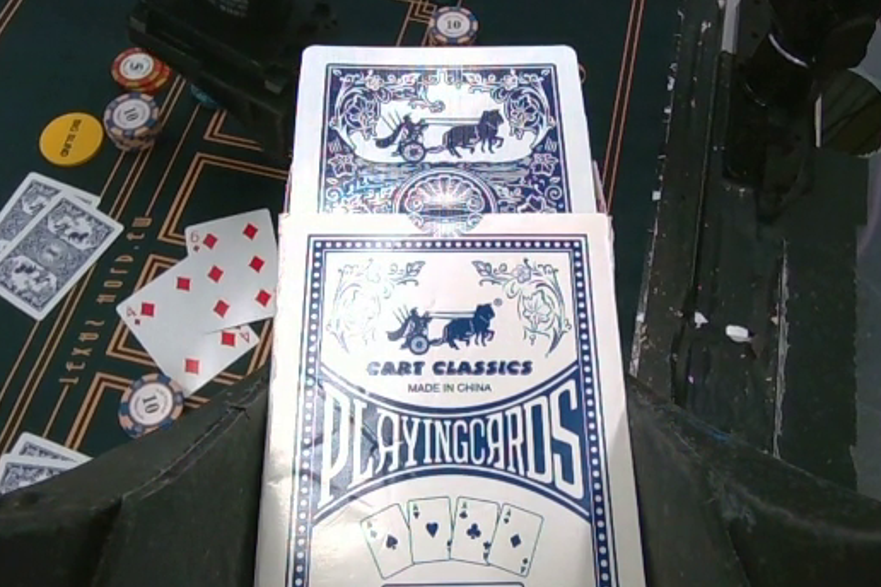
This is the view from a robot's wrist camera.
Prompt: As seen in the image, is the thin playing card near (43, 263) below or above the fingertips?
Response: In the image, the thin playing card near (43, 263) is above the fingertips.

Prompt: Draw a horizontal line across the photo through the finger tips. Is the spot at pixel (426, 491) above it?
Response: No.

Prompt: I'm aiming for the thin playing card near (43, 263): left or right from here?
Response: Hmm, left.

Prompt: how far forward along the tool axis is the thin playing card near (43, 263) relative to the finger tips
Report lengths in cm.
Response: Approximately 24.5cm.

